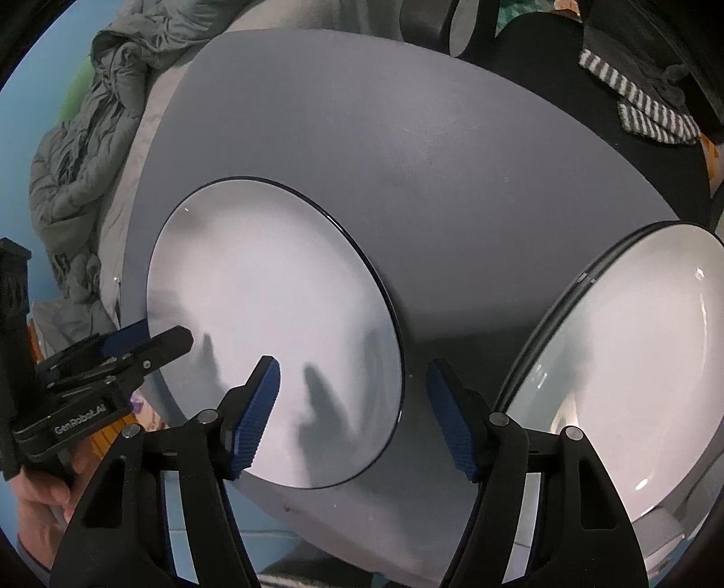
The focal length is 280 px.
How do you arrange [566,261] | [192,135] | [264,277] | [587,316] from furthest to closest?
[192,135] → [264,277] → [566,261] → [587,316]

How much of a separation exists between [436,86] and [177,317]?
0.201 metres

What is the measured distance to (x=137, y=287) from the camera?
22.0 cm

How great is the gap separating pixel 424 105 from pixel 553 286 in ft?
0.335

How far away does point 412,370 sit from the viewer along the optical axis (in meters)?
0.135

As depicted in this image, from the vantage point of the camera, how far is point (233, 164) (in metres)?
0.152

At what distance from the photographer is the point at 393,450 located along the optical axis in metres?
0.147

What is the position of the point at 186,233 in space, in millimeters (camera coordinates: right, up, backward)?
(-90, 33, -132)

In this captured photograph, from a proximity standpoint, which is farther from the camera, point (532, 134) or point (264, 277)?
point (264, 277)

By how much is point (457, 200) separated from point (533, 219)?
36 millimetres

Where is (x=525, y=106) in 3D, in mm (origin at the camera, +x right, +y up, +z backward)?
(81, 86, -88)

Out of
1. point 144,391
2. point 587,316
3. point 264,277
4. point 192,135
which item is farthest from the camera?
point 144,391

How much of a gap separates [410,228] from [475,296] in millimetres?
42

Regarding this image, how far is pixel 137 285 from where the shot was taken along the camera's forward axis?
0.220 m

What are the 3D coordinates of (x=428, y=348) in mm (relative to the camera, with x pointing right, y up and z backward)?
(38, -27, -130)

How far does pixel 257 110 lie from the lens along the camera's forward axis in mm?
138

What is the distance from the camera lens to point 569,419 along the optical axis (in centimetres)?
9.5

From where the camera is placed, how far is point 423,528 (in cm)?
15.4

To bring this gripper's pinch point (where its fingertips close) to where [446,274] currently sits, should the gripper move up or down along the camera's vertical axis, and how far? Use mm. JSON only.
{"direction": "up", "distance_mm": 45}

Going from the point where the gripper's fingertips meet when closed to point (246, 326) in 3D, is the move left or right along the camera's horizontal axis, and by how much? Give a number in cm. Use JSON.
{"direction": "left", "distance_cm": 6.0}

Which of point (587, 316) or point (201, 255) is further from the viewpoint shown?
point (201, 255)

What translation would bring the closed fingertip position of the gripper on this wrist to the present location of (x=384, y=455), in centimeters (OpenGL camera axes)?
(2.0, -6.2, -2.1)

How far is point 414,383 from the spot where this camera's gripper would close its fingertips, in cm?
3.4

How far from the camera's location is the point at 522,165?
9.7cm

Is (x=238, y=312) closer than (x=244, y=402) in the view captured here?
No

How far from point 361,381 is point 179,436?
0.082 metres

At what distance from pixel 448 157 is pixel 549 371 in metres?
0.099
